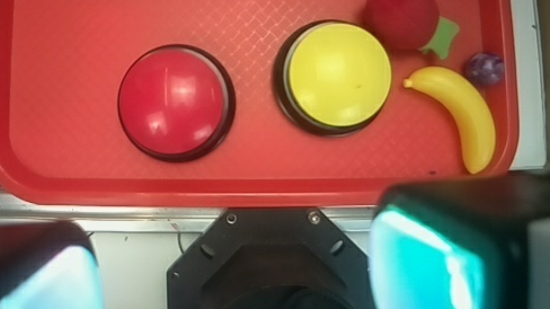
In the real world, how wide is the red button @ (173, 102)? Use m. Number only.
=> 0.077
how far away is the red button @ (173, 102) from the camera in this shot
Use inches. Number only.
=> 9.5
